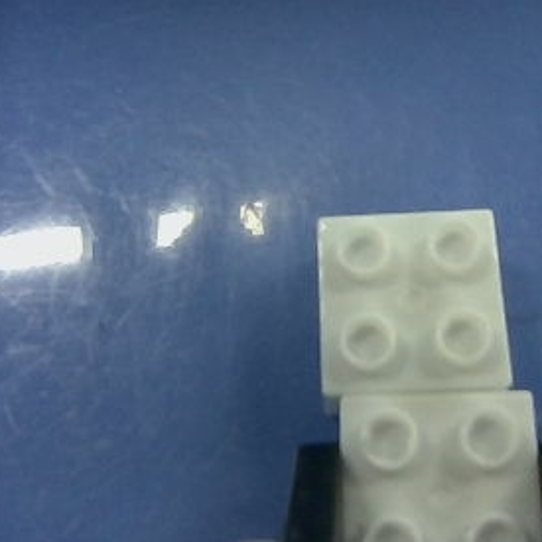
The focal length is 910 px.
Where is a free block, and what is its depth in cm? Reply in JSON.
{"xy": [412, 302], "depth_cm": 15.8}
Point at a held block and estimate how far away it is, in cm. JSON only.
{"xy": [436, 497], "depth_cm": 14.4}
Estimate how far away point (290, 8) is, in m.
0.205
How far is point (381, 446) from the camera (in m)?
0.147
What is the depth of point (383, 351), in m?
0.153
